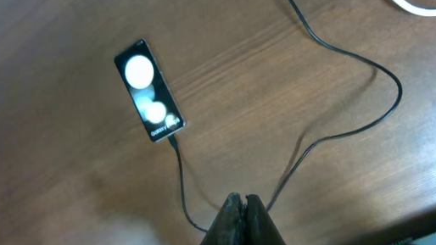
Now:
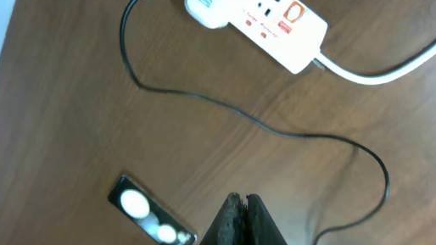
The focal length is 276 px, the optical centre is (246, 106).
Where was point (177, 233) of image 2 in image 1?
[167, 114]
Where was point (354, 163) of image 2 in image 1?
[367, 88]
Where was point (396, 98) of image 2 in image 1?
[427, 38]
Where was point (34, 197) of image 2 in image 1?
[36, 40]
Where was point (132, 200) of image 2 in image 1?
[138, 68]
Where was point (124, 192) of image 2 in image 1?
[134, 57]
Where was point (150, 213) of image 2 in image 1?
[150, 86]
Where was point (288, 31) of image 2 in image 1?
out of view
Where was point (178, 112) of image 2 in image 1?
out of view
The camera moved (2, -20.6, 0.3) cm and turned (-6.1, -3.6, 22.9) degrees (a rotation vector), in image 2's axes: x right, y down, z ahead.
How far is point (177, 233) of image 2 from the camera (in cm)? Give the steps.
Match in image 1: (167, 114)
Lens distortion: small
Without the rotation = (167, 114) rotated by (6.1, 3.6, -22.9) degrees = (189, 112)
Parallax in y = 112 - 233 = -121 px
Pixels from centre = 112 - 106 = 6 px
Depth = (focal length × move down - pixels from centre × move ahead) / parallax = (276 × (-20.6) - 6 × 0.3) / (-121) = (-5685.6 - 1.8) / (-121) = -5687.4 / (-121) = 47.0 cm
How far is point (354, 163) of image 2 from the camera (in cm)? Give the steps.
Match in image 1: (367, 88)
Lens distortion: small
Without the rotation = (367, 88) rotated by (6.1, 3.6, -22.9) degrees = (367, 6)
Parallax in y = 6 - 163 = -157 px
Pixels from centre = 6 - 106 = -100 px
Depth = (focal length × move down - pixels from centre × move ahead) / parallax = (276 × (-20.6) - (-100) × 0.3) / (-157) = (-5685.6 - (-30)) / (-157) = -5655.6 / (-157) = 36.0 cm
